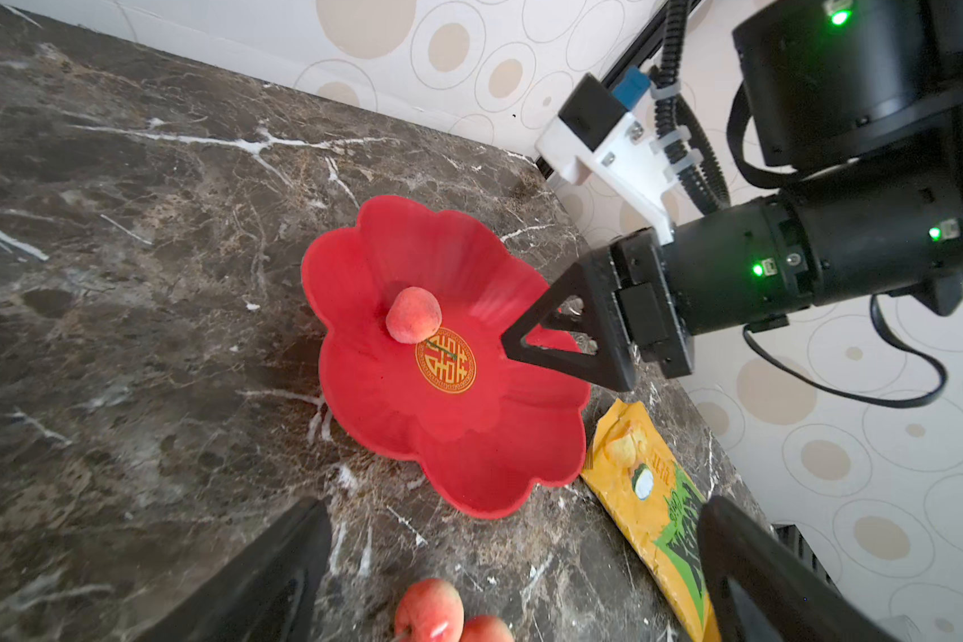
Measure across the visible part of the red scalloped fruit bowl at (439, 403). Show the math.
Actual span ≈ 23.8 cm
Edge pixels: (375, 198), (509, 514)
Span in pixels = √((509 - 375)² + (514 - 198)²) = 343 px
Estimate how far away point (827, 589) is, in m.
0.065
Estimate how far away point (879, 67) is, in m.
0.135
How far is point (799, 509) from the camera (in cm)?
59.7
